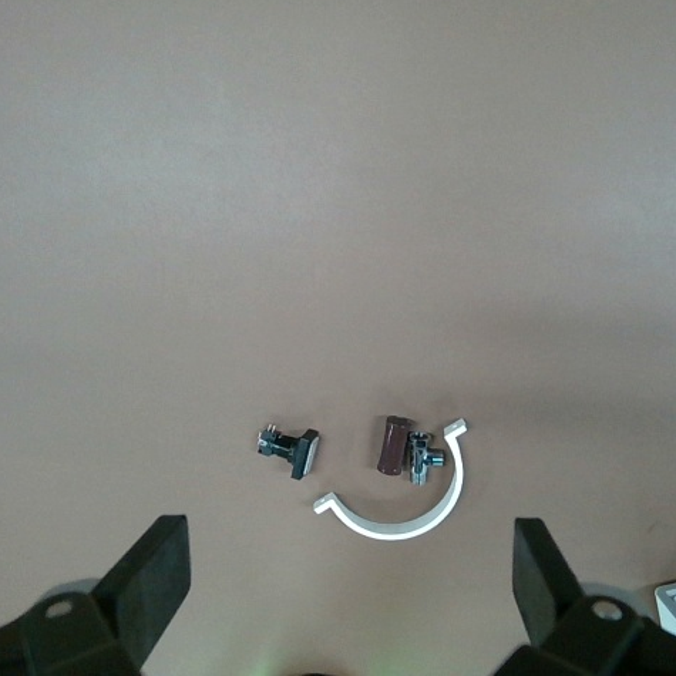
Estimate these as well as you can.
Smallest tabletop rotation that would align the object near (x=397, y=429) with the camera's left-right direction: 79°
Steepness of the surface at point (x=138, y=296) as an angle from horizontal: 0°
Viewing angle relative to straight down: 12°
